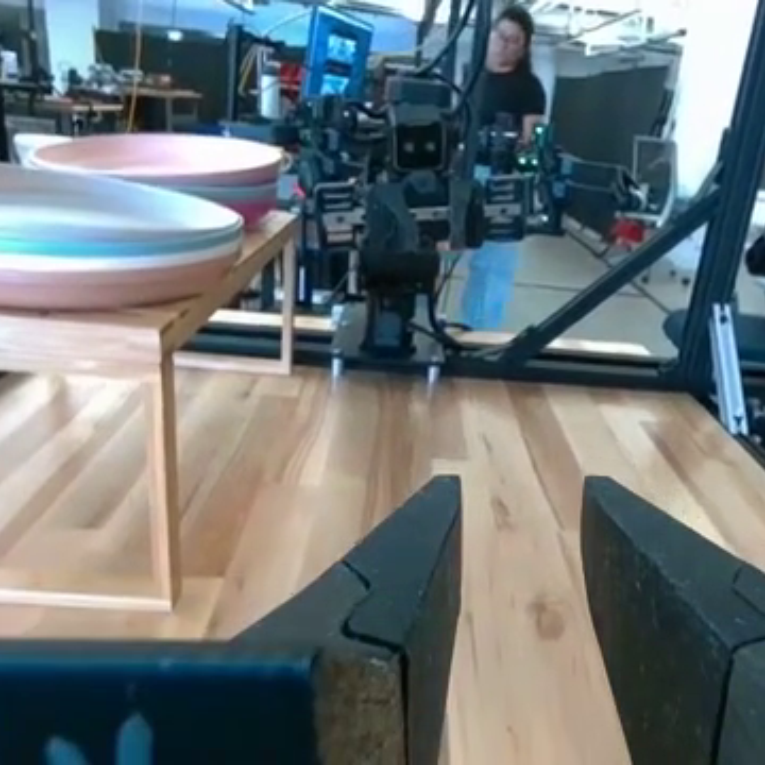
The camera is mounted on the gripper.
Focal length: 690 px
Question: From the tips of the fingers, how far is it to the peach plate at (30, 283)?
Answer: 31 cm.

